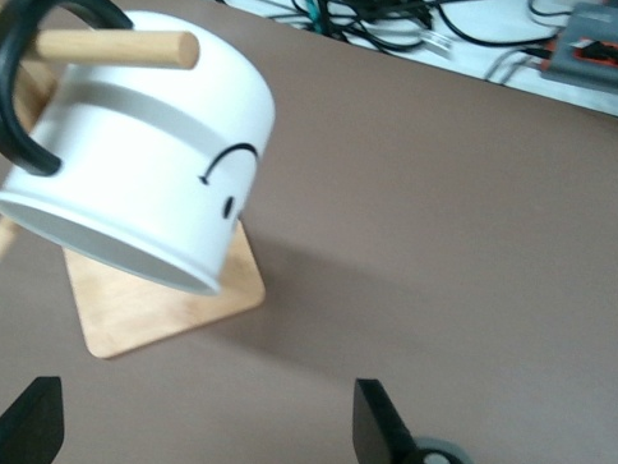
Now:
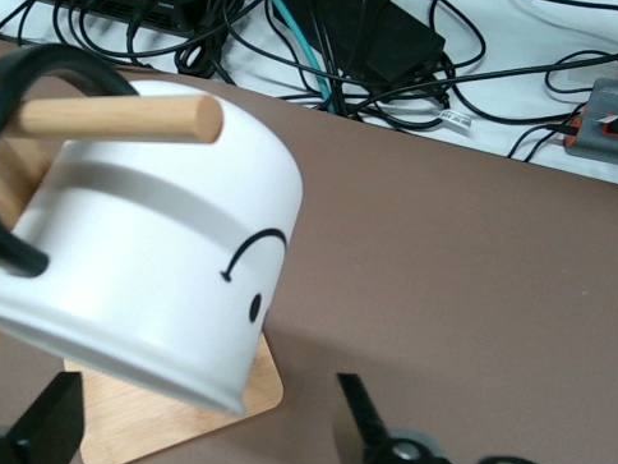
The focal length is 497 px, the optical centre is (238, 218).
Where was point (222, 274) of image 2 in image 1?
[200, 178]
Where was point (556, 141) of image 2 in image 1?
[532, 64]
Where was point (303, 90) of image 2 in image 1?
[291, 9]
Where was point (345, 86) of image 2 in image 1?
[331, 6]
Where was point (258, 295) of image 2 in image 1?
[231, 197]
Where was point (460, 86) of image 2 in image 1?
[445, 7]
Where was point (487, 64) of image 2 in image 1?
out of view
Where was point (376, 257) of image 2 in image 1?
[353, 173]
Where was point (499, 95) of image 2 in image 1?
[482, 17]
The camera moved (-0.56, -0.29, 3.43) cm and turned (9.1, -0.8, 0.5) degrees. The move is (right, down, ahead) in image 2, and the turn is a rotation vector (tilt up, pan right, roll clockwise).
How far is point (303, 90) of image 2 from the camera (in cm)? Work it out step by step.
In image 1: (291, 9)
Lens distortion: small
With the camera's turn undone = (291, 9) rotated by (-9.1, 0.8, -0.5) degrees = (294, 96)
Shift in x = 294 - 303 = -9 px, too small to triangulate
Depth by eye ≈ 52.6 cm
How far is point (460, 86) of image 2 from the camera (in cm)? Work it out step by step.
In image 1: (445, 7)
Lens distortion: small
With the camera's turn undone = (445, 7) rotated by (-9.1, 0.8, -0.5) degrees = (441, 92)
Shift in x = 441 - 460 = -19 px
Pixels from centre = 441 - 238 = 203 px
Depth = (focal length × move right - pixels from centre × move ahead) / shift = (497 × (-0.56) - 203 × 3.43) / (-19) = (-278.32 - 696.29) / (-19) = -974.61 / (-19) = 51.3 cm
